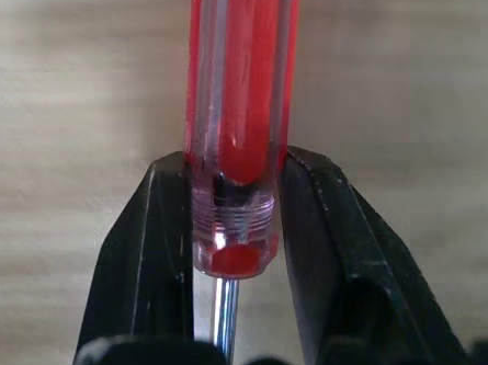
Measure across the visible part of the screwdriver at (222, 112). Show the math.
Physical span: about 2.2 cm
Endpoints: (187, 110), (287, 117)
Span in pixels = sqrt((287 - 187)^2 + (117 - 110)^2) = 100 px
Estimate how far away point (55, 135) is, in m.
0.117
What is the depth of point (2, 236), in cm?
12.1
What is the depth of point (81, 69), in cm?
11.4
